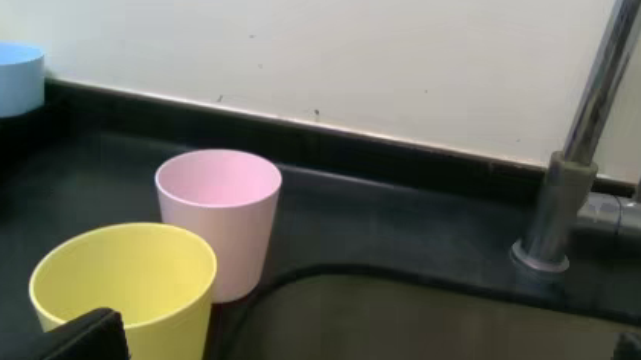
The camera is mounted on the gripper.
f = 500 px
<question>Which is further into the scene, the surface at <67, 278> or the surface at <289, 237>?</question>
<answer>the surface at <289, 237></answer>
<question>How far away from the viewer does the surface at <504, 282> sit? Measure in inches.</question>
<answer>approx. 14.6 inches</answer>
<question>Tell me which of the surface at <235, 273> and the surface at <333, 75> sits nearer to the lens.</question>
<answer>the surface at <235, 273></answer>
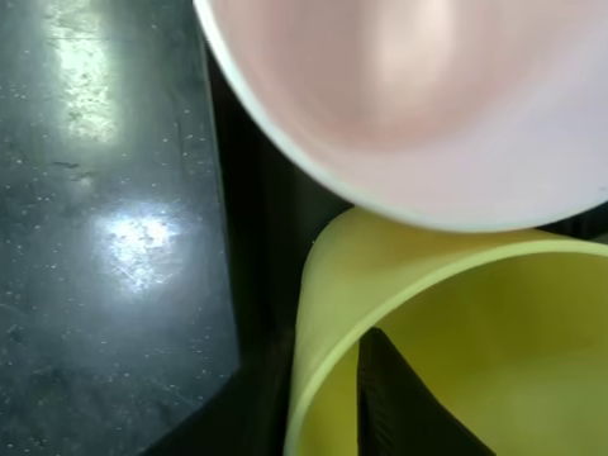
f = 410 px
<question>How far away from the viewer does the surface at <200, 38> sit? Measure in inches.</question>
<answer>approx. 5.0 inches</answer>
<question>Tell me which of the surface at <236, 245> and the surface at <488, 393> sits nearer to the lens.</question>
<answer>the surface at <488, 393></answer>
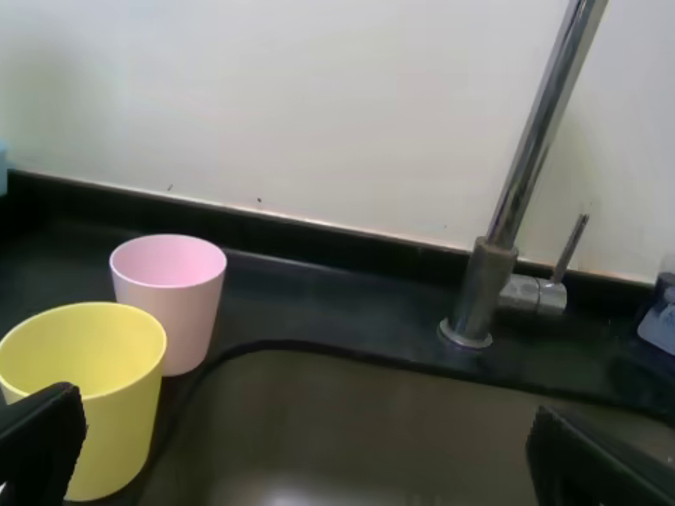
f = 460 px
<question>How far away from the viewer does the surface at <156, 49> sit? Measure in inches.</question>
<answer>approx. 16.7 inches</answer>
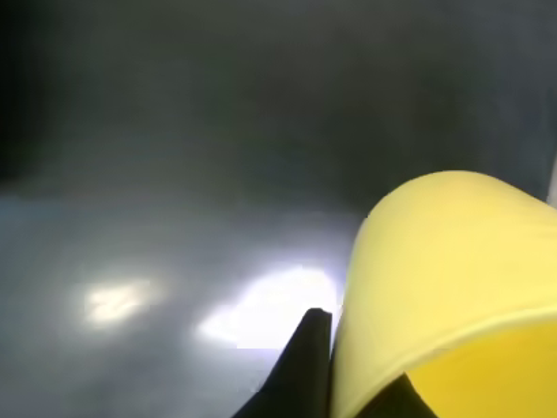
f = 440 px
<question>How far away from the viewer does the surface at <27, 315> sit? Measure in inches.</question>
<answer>approx. 8.6 inches</answer>
